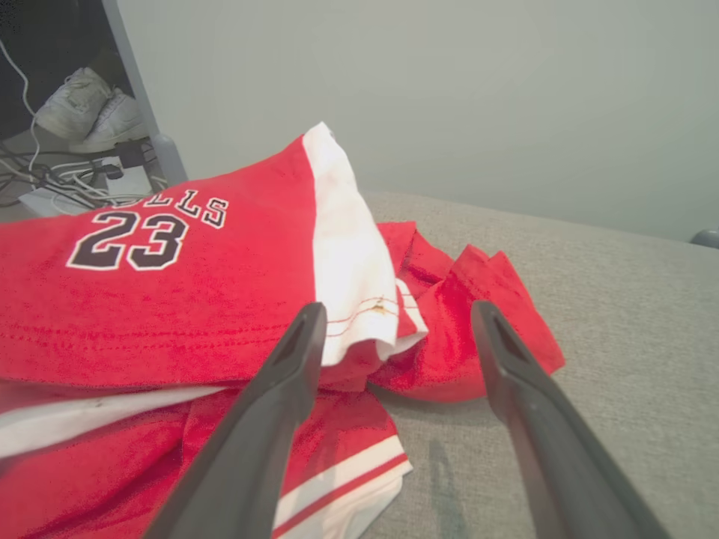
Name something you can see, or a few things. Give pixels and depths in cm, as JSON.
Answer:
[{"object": "garment", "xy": [152, 300], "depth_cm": 13.4}]

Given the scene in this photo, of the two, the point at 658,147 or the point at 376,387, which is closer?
the point at 376,387

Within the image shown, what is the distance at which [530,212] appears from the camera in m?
0.598

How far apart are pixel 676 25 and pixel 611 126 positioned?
5.12 inches

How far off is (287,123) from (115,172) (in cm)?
70.5

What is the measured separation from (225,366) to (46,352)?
5.1 centimetres

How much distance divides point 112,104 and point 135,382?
52.14 inches

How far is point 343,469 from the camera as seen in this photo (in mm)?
145

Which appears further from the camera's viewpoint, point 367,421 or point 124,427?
point 367,421

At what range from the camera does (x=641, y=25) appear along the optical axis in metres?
0.400

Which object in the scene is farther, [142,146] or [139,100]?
[142,146]

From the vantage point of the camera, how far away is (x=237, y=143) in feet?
2.234

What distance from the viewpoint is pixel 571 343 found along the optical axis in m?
0.199

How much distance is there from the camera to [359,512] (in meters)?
0.135

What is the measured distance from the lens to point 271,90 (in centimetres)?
59.9

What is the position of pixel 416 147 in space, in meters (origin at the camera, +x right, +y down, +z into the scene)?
(0.092, -0.193, 0.587)

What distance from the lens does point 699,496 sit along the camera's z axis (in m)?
0.134

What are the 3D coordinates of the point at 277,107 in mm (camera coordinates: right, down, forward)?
(-128, -257, 613)
